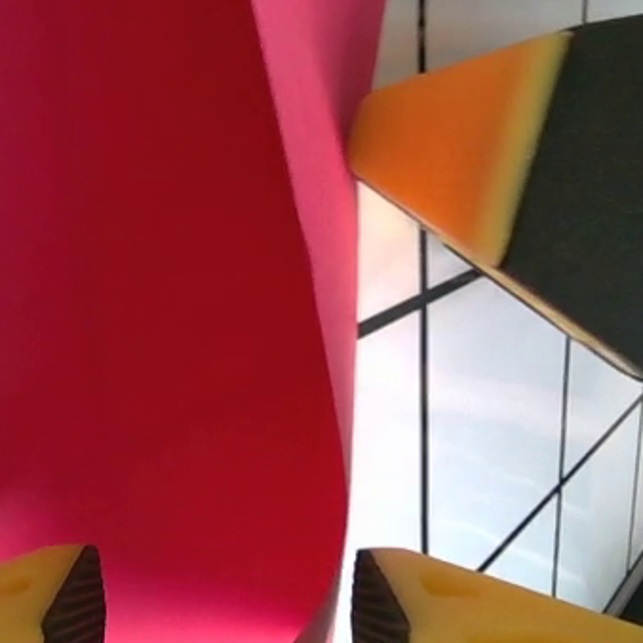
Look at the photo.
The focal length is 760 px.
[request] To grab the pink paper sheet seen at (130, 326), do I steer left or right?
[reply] Left, I think.
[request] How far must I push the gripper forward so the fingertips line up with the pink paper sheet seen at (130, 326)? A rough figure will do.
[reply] About 4 centimeters.
